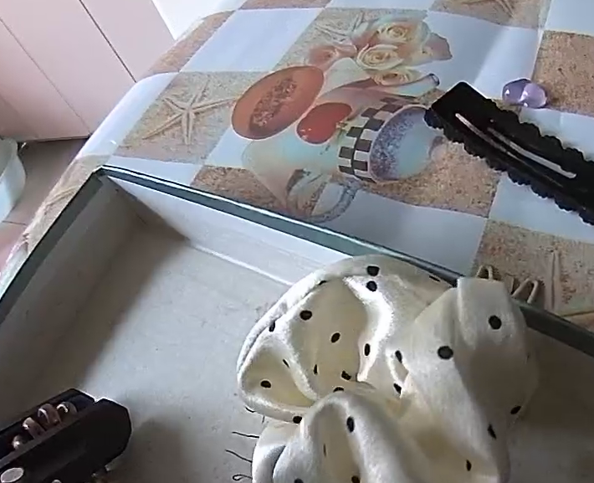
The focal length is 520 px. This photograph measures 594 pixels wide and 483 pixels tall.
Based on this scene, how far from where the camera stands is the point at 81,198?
0.191 meters

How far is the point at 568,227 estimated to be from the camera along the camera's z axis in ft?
0.517

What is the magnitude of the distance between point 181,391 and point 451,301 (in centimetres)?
10.0

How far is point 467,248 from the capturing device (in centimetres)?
16.6

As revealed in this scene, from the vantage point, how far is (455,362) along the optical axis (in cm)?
8.3

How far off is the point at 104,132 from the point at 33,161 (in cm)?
142.7

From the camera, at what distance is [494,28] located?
0.774 feet

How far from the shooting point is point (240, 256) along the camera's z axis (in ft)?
0.582

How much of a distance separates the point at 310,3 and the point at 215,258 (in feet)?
0.625

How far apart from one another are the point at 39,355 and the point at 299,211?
117 millimetres

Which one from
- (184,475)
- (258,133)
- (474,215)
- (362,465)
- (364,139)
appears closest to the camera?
(362,465)

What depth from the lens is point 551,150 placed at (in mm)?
174

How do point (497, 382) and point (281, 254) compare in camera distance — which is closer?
point (497, 382)

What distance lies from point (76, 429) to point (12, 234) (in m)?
1.412

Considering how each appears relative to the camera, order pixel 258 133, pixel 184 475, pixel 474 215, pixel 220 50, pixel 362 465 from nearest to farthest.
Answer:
pixel 362 465
pixel 184 475
pixel 474 215
pixel 258 133
pixel 220 50

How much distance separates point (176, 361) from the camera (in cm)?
16.5

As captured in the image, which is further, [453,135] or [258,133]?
[258,133]

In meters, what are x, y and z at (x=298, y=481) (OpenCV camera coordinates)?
(0.000, 0.042, 0.083)

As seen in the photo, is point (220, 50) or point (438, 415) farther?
point (220, 50)

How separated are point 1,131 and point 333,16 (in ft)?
5.129

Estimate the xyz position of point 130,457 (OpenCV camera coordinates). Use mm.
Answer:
(-56, 67, 150)

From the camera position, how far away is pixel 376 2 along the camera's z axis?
0.904 ft

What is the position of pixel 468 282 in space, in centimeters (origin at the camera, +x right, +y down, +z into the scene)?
(3.3, 0.7, 9.4)
